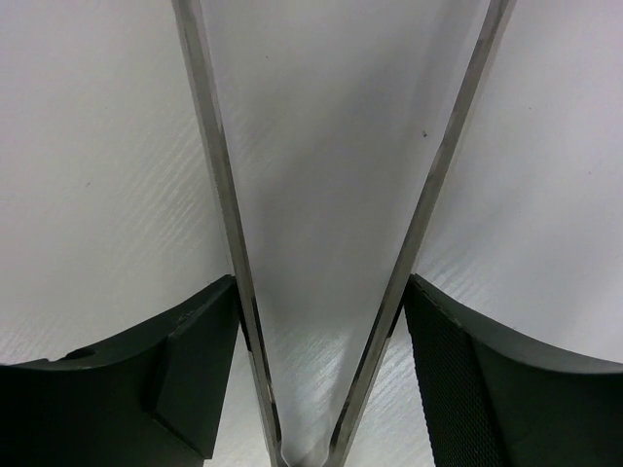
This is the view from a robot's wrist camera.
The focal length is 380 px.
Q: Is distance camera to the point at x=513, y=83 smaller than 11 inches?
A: yes
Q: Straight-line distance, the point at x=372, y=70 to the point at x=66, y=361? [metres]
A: 0.125 metres
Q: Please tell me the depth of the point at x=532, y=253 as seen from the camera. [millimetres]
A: 147 millimetres
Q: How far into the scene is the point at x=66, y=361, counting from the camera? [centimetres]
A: 7.0 centimetres
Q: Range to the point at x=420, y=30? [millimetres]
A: 134 millimetres
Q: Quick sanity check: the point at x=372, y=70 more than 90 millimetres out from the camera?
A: yes
